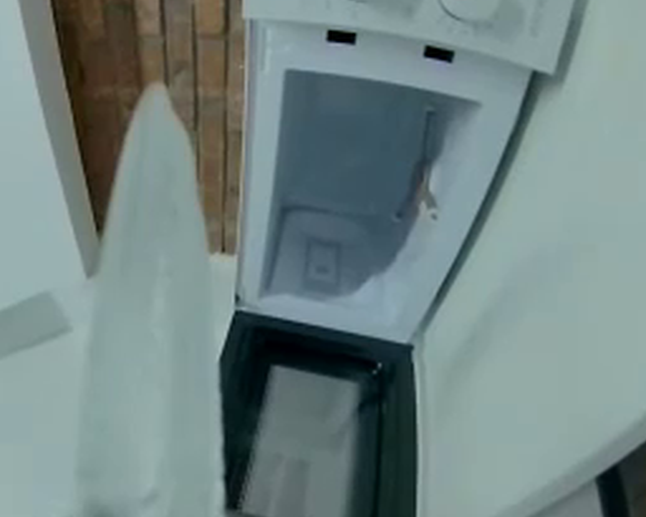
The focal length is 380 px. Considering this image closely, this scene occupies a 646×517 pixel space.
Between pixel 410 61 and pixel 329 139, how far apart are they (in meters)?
0.323

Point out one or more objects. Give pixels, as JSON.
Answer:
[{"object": "plate", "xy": [150, 432]}]

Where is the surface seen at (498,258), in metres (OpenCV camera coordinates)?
(0.167, -0.003, 0.382)

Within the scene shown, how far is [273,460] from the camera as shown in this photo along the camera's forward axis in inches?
14.15

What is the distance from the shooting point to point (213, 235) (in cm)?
86.4

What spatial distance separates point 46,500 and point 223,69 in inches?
34.17

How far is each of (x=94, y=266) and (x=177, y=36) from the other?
54.6 centimetres

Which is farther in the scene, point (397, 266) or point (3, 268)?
point (3, 268)

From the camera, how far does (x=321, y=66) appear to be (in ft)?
1.067

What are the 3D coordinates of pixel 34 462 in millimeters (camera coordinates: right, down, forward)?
(-532, 398, 516)

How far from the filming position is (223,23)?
60.9cm

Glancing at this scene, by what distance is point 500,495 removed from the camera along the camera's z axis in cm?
26.6

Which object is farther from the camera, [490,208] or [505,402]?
[490,208]

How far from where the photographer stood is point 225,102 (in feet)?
2.260

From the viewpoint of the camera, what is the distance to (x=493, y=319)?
14.36 inches

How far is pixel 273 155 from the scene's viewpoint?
36.9 cm

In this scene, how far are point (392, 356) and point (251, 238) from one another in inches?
8.93

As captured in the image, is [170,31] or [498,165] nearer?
[498,165]
